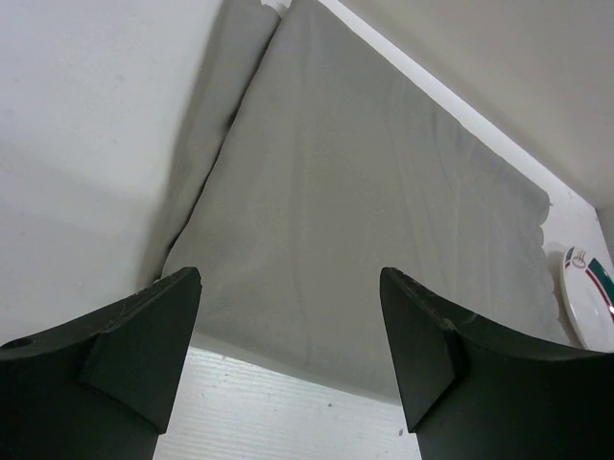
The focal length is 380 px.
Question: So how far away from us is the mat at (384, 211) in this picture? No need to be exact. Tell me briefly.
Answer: Somewhere near 36 cm.

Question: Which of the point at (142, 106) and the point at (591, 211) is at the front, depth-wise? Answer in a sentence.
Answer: Pretty sure it's the point at (142, 106).

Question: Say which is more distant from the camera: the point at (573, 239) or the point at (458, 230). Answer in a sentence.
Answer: The farther one is the point at (573, 239).

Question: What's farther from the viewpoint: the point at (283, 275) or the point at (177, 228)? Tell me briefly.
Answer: The point at (283, 275), by depth.

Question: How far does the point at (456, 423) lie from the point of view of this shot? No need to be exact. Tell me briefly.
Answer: Close to 8 cm.

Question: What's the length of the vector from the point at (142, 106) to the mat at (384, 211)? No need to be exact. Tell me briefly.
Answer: approx 22 cm

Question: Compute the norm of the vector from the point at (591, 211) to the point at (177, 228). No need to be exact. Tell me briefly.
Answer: ~83 cm

